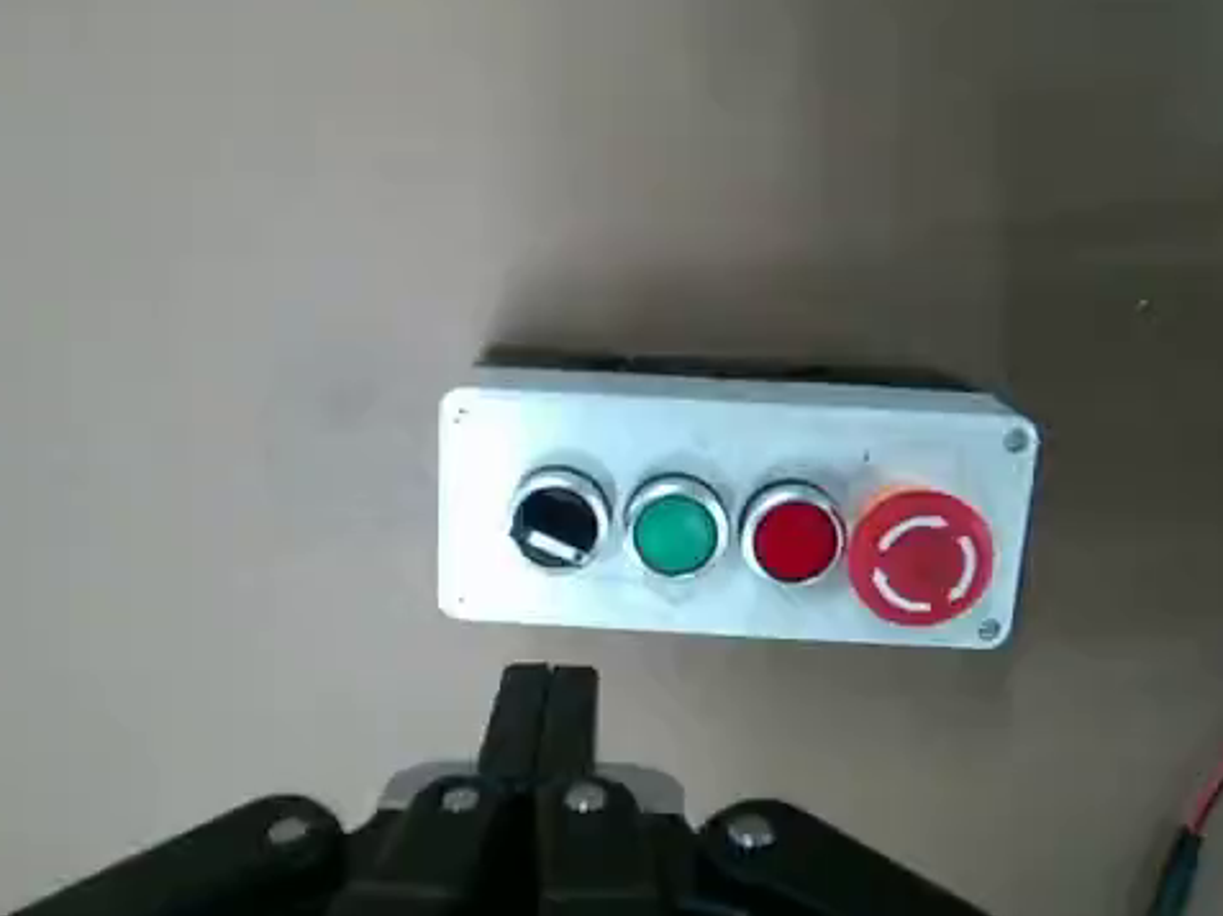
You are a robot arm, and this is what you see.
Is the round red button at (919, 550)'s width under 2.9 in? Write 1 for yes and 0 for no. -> 1
